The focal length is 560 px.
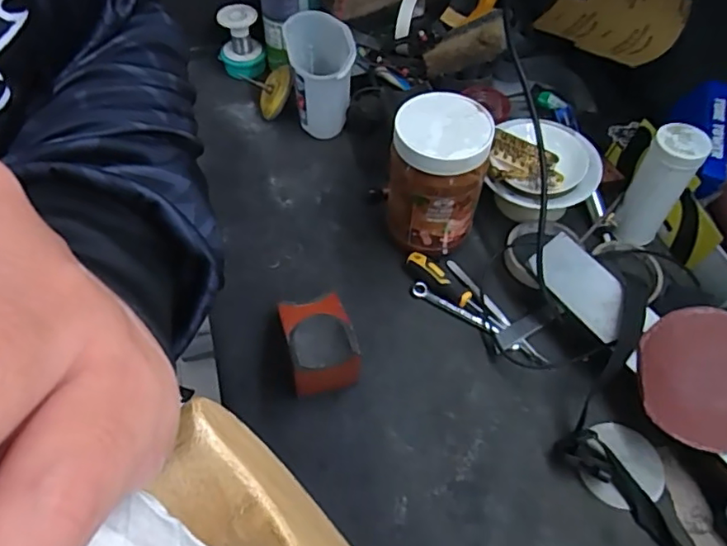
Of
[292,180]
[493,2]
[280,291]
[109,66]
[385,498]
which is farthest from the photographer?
[493,2]

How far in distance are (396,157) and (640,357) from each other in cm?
28.2

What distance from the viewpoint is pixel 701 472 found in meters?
0.492

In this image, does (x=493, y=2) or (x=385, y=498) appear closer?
(x=385, y=498)

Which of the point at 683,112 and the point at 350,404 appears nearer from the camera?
the point at 350,404

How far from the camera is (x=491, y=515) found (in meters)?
0.479

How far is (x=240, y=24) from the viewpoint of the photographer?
0.752 m

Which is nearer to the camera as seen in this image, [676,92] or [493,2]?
[676,92]

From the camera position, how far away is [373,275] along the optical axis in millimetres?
613

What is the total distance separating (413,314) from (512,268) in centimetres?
12.1

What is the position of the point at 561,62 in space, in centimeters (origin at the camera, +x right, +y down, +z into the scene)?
(26.3, -28.0, 74.8)

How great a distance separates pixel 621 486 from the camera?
1.595 ft

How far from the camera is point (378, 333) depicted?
0.572 metres

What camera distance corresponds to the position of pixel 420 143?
1.673 feet

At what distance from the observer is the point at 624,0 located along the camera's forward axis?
0.705 meters

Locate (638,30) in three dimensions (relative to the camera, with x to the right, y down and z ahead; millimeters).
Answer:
(339, -299, 696)

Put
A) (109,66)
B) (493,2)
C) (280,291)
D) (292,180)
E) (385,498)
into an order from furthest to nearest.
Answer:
(493,2) > (292,180) > (280,291) > (385,498) > (109,66)

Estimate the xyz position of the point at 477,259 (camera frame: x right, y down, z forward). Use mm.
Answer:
(127, -15, 632)

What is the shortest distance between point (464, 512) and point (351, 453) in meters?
0.107

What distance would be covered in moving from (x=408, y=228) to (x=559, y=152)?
0.659ft

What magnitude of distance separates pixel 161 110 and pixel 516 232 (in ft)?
1.561

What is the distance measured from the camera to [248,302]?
579mm

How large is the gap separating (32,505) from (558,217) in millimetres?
627
